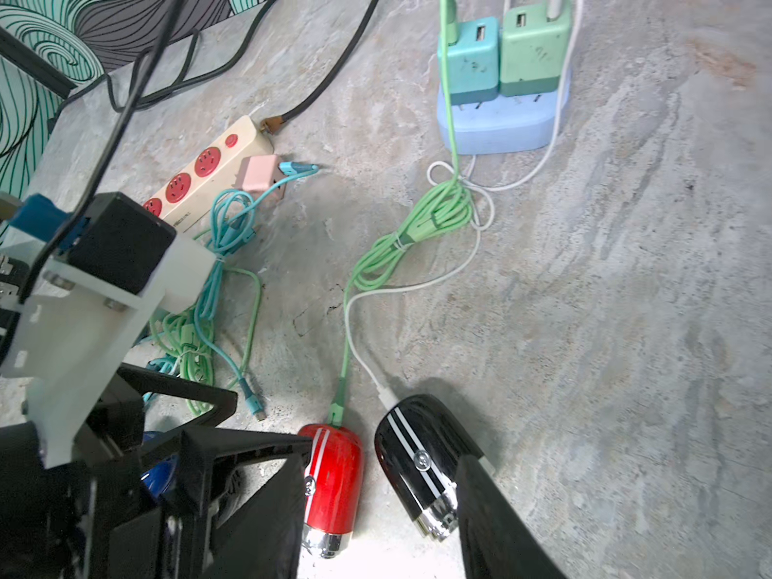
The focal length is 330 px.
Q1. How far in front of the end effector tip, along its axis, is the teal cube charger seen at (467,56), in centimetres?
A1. Approximately 21.1 centimetres.

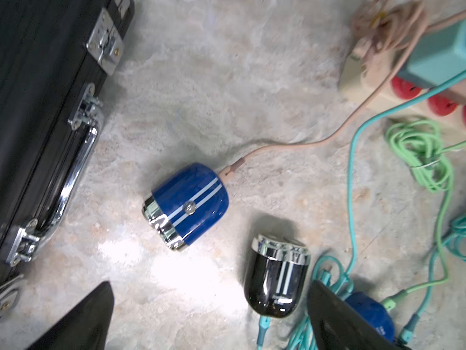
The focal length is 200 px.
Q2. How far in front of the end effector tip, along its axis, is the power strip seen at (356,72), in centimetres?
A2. Approximately 15.9 centimetres.

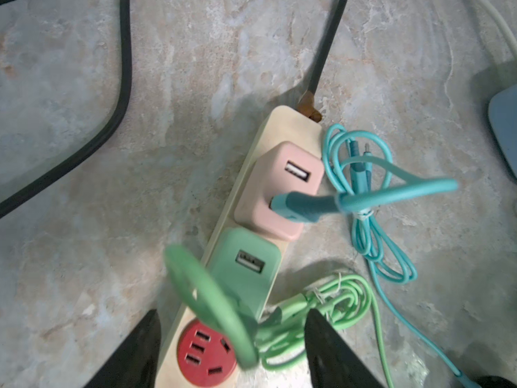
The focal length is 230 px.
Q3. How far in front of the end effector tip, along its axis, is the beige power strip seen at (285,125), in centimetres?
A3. Approximately 10.5 centimetres.

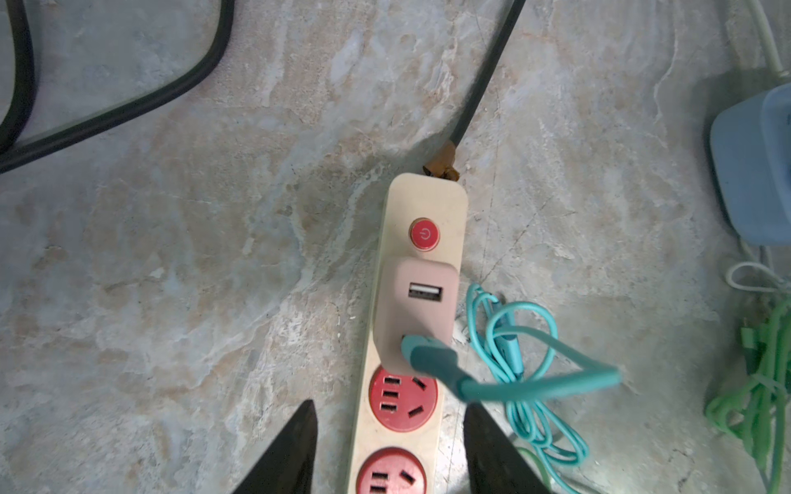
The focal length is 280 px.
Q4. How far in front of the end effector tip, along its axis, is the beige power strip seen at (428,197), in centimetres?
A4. Approximately 8.5 centimetres.

